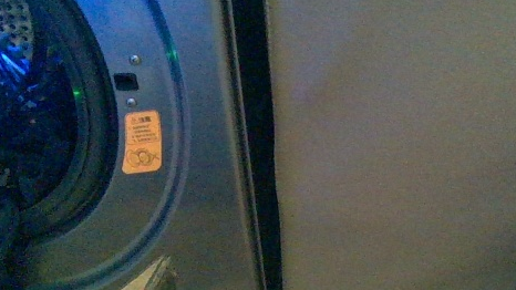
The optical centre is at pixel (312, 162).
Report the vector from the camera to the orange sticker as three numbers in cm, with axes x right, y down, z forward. (-15.3, -2.9, 39.7)
